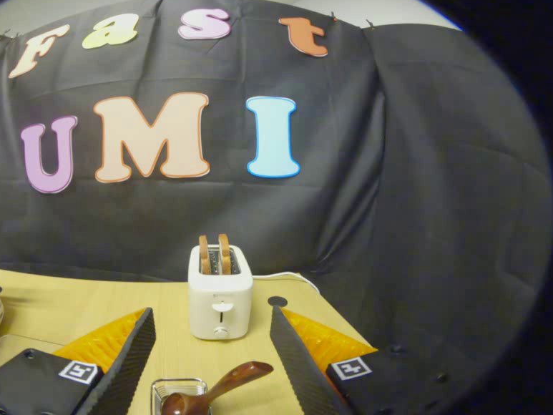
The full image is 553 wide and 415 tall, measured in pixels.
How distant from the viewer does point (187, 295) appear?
535 millimetres

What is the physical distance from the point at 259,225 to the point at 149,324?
0.62m

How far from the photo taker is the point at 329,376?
6.9cm

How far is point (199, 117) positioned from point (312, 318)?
703 mm

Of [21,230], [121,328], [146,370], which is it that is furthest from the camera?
[21,230]

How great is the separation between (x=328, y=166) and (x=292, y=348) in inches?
27.97

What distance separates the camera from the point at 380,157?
0.78m

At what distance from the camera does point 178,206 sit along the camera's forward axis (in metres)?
0.66

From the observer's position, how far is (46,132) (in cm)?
44.3

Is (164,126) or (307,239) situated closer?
(164,126)

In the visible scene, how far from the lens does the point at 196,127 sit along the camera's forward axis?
627 millimetres

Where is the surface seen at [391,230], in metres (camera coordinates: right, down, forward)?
(0.422, 0.081, 0.750)

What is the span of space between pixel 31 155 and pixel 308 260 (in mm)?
1095

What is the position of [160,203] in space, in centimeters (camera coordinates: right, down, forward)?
(-34.6, -1.6, 63.5)

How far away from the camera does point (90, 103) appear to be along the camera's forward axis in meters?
0.49

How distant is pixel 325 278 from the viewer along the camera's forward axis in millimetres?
815

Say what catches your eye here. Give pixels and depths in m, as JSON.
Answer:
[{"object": "toaster", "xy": [220, 300], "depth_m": 0.360}]

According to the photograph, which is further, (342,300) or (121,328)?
(342,300)
